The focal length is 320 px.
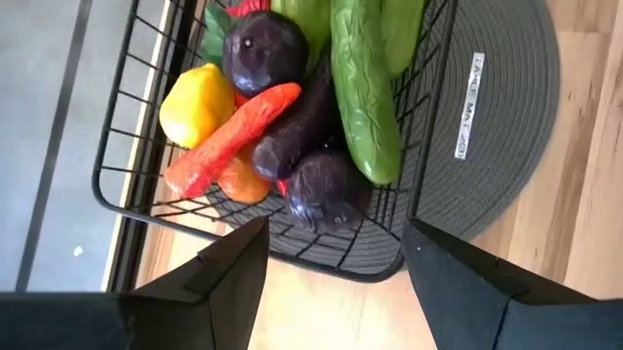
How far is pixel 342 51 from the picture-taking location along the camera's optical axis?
20.5cm

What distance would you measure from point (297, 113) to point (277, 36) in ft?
0.18

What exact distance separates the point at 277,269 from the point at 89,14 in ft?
5.96

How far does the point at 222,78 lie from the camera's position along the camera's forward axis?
0.26m

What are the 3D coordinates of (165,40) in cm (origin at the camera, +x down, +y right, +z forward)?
(-15.7, -16.8, 35.7)

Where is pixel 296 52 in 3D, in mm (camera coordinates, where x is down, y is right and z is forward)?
(-89, -12, 224)

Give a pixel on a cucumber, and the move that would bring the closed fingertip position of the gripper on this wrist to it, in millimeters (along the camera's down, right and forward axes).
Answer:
[362,97], offset (-70, 21, 89)

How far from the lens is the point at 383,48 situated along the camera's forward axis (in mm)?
206

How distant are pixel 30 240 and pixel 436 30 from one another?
6.461 feet

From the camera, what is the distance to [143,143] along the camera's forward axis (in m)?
0.35

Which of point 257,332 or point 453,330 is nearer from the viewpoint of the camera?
point 453,330

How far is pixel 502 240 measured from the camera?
27.0 cm

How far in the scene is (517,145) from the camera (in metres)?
0.27

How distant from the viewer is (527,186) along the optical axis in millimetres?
268

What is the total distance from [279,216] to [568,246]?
0.832ft

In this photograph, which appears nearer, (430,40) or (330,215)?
(330,215)

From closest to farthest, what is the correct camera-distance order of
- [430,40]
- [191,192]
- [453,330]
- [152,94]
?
[453,330]
[191,192]
[430,40]
[152,94]

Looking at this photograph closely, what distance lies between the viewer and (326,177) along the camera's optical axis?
212 millimetres

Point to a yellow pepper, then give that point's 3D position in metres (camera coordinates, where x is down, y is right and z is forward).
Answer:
[195,102], at (-0.059, -0.093, 0.247)
